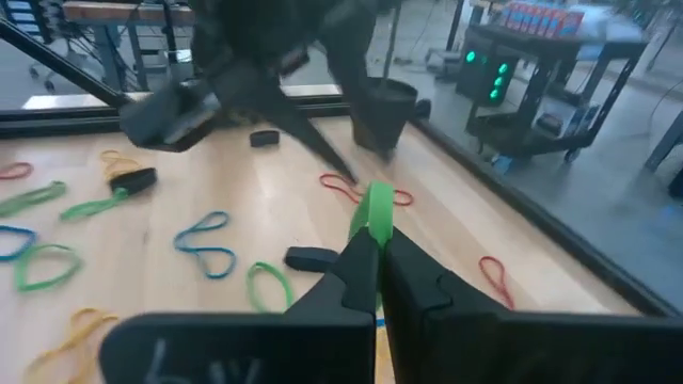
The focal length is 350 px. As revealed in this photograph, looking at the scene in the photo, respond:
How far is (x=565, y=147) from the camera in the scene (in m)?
2.526

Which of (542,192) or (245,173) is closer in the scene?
(245,173)

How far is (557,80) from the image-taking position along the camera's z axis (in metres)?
2.361

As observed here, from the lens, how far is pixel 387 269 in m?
0.086

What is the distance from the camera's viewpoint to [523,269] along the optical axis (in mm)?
404

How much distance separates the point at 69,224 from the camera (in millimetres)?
398

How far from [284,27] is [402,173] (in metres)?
0.407

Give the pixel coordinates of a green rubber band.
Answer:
(375,208)

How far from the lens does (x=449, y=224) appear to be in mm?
463

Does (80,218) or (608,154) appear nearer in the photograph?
(80,218)

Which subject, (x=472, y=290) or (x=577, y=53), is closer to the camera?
(x=472, y=290)

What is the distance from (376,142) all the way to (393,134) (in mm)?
32

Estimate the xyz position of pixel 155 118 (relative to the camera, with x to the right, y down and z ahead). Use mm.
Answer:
(-93, -36, 174)

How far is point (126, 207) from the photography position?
0.432 m

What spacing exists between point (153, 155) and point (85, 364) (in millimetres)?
340

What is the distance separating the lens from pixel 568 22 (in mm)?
1795

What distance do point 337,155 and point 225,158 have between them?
0.399 meters

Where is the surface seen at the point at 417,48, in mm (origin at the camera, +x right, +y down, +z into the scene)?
(1019, -1864, 4551)
